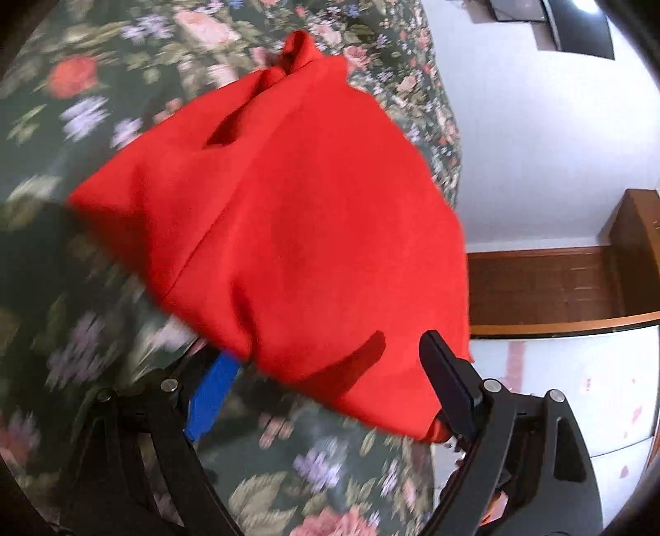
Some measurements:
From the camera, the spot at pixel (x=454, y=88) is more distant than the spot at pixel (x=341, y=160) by 84.1 cm.
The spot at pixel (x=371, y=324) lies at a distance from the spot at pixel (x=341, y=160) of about 9.1 cm.
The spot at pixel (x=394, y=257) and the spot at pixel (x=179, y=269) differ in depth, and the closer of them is the spot at pixel (x=179, y=269).
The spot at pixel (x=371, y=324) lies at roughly 13.0 cm from the camera.
